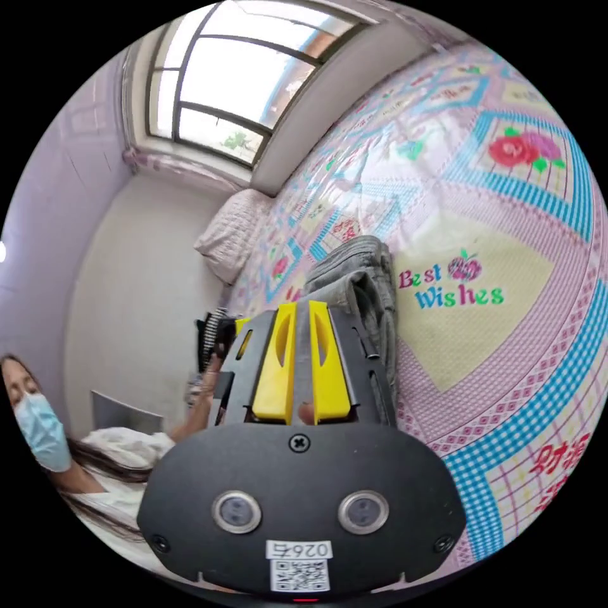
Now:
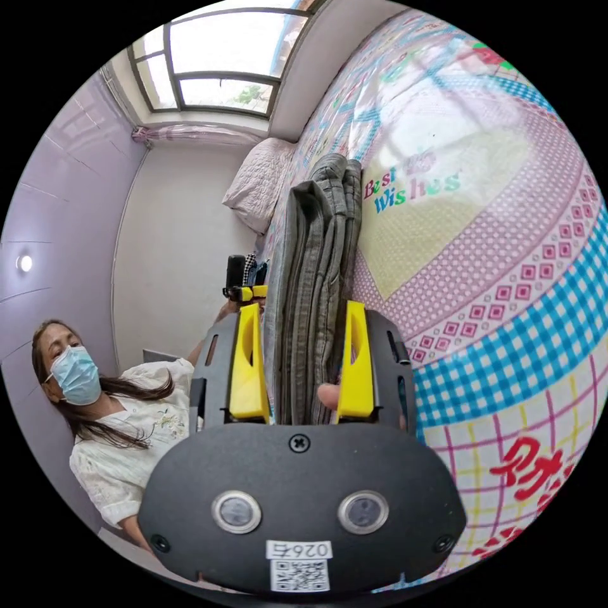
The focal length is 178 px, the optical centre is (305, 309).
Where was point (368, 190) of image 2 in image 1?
[404, 280]
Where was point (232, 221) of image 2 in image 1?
[201, 268]
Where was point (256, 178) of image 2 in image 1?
[232, 228]
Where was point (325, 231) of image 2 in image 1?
[379, 329]
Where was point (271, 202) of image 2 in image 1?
[243, 254]
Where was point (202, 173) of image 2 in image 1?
[177, 212]
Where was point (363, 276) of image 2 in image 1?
[413, 369]
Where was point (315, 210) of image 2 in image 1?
[369, 302]
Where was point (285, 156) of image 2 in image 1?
[262, 209]
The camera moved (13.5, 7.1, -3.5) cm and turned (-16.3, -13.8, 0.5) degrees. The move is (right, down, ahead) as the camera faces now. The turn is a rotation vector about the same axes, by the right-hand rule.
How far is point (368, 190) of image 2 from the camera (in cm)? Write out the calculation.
Same point in image 1: (404, 280)
Lens distortion: too large to triangulate
Depth by eye ≈ 24.8 cm
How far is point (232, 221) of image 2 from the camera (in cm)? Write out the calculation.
Same point in image 1: (201, 268)
Lens distortion: too large to triangulate
Depth by eye ≈ 235.4 cm
